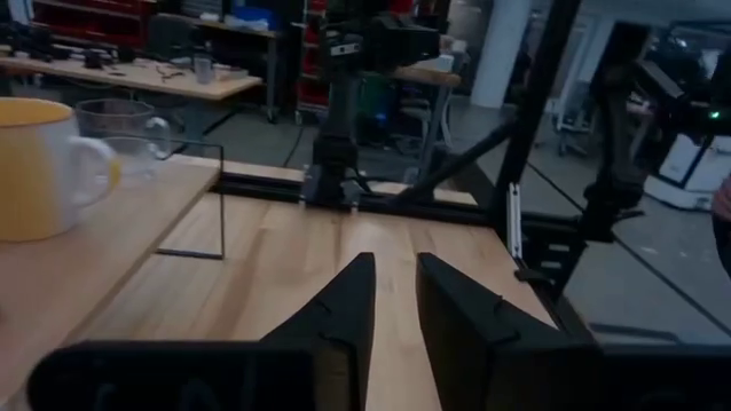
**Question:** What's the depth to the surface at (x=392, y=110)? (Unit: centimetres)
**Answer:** Around 327.9 cm

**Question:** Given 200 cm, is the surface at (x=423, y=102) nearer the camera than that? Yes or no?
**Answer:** No

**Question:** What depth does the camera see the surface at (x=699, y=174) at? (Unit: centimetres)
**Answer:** Around 380.9 cm

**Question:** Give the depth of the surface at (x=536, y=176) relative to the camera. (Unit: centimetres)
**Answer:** Around 419.4 cm

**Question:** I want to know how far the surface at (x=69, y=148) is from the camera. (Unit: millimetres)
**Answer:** Around 302 mm

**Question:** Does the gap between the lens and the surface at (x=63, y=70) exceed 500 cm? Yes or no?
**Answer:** No

